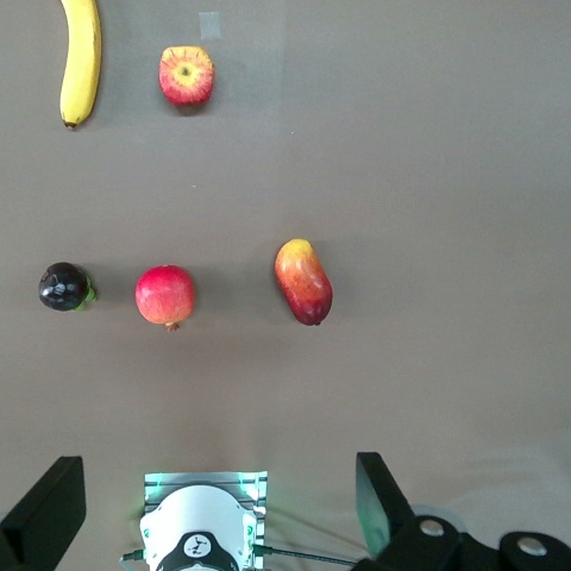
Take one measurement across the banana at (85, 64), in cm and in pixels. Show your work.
Actual span ≈ 3.8 cm
Opposite edges: (66, 64), (100, 64)
Apparent span = 100 - 66 = 34 px
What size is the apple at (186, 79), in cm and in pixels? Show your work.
Actual span ≈ 6.2 cm
Opposite edges: (186, 45), (186, 104)
Apparent span = 104 - 45 = 59 px
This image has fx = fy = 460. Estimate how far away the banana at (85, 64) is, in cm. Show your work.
Depth = focal length * actual span / apparent span = 460 * 3.8 / 34 = 51.4 cm
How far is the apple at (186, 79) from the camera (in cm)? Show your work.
Depth = focal length * actual span / apparent span = 460 * 6.2 / 59 = 48.3 cm
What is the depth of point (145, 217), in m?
0.610
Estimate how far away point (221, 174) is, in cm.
60.4
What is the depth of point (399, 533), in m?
0.108
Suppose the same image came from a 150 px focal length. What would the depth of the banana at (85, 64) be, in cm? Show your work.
Depth = focal length * actual span / apparent span = 150 * 3.8 / 34 = 16.8 cm
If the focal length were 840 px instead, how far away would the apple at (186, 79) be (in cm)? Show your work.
Depth = focal length * actual span / apparent span = 840 * 6.2 / 59 = 88.3 cm
